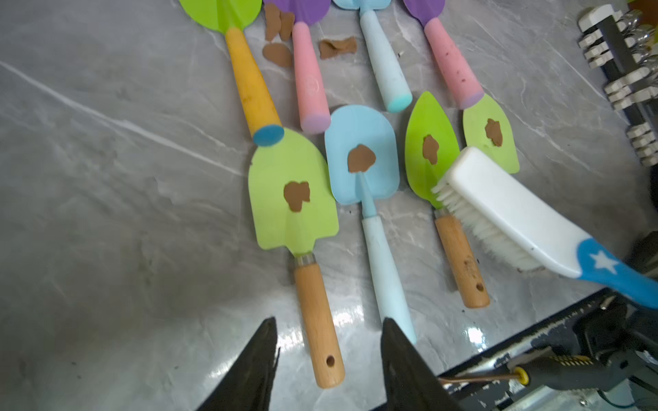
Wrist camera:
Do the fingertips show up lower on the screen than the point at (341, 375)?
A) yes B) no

B) no

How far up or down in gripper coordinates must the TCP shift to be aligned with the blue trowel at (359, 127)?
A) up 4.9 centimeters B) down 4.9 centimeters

A) up 4.9 centimeters

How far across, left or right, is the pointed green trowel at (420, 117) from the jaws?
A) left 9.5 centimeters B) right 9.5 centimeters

B) right 9.5 centimeters

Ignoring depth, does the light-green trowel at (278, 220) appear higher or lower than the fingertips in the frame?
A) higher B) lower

A) higher

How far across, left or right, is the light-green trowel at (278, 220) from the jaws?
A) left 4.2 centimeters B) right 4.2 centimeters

A) left 4.2 centimeters

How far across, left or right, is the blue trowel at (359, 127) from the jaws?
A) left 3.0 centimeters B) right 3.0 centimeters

B) right 3.0 centimeters

